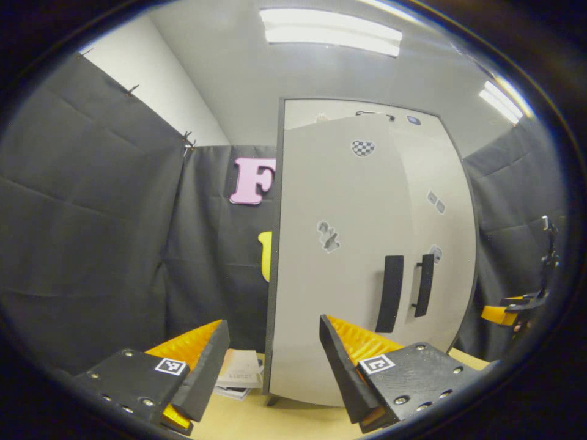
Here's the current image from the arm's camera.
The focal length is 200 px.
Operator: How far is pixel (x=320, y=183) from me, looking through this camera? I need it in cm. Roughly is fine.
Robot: 40 cm
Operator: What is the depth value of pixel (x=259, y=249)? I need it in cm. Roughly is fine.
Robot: 101 cm
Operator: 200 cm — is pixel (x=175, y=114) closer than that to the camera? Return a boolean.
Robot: true
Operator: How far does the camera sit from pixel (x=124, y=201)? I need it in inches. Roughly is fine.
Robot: 25 in
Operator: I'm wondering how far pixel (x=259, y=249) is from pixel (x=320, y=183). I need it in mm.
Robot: 701 mm
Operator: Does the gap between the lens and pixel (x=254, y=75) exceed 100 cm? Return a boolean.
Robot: true
